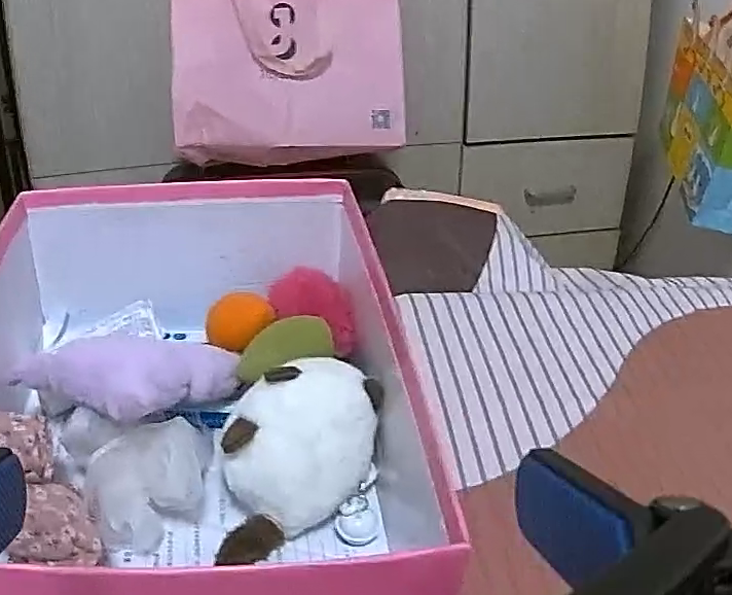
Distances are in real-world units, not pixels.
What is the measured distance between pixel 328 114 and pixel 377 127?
69mm

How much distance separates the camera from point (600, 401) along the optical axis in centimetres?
47.1

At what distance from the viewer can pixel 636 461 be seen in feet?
1.396

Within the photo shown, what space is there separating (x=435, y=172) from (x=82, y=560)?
105.9 cm

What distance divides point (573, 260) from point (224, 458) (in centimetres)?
120.1

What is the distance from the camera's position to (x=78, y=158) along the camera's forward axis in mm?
1113

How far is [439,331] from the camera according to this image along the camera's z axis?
1.737 feet

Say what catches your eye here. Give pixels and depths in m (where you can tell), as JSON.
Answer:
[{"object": "orange ball", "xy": [240, 321], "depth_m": 0.428}, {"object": "lilac plush", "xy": [132, 378], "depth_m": 0.342}, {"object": "colourful gift bag", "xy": [730, 146], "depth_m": 0.876}, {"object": "pink tote bag", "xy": [288, 69], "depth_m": 0.998}, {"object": "clear plastic bag", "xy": [152, 481]}, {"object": "pink pompom", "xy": [317, 301], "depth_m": 0.438}]

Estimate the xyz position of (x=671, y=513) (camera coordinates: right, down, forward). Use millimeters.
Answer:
(42, 29, 95)

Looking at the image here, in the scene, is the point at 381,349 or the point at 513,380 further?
the point at 513,380

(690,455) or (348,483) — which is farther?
(690,455)

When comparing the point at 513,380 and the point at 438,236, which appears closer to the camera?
the point at 513,380

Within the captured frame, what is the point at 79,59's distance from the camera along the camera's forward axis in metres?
1.035

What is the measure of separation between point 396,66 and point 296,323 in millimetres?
696

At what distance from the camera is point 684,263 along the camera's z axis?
1.248 m

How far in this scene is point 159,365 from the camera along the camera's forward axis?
1.146 feet

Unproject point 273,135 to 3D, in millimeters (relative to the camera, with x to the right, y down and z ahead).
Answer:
(-121, -216, 1006)

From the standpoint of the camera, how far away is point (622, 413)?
46.2 cm
